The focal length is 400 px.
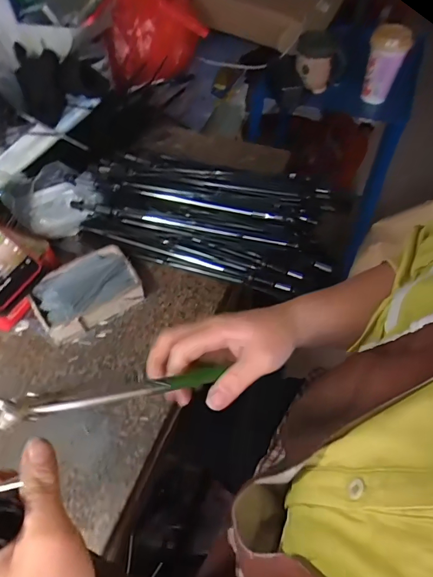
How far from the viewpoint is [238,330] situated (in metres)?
0.314

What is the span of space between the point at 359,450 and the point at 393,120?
3.320 ft

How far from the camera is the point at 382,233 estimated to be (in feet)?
4.368

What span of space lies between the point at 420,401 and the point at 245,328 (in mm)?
130

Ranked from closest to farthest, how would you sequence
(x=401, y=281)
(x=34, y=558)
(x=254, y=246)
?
1. (x=34, y=558)
2. (x=401, y=281)
3. (x=254, y=246)

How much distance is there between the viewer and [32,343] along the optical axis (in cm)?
50.7

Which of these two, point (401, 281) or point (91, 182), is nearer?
point (401, 281)

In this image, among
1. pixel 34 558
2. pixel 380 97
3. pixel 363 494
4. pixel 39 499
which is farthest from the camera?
pixel 380 97

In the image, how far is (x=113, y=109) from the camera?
0.735 metres

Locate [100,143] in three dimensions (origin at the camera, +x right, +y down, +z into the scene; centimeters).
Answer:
(-22.9, -28.7, 79.5)

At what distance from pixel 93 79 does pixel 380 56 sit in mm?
598

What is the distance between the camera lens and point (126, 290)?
510 millimetres

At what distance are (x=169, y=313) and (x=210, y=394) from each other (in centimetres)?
23.4

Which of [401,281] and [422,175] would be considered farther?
[422,175]

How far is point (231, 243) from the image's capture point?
0.551m

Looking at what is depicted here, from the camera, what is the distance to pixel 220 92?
1.146m

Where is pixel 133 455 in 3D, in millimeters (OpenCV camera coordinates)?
(-87, 175, 420)

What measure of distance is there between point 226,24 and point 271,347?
100.1cm

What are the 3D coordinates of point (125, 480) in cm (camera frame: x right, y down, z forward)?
(-9.3, 19.6, 41.0)

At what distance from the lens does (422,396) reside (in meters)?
0.240

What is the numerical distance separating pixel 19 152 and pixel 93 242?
23.3 centimetres

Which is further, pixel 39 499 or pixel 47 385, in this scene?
pixel 47 385

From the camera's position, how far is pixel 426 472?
0.686ft
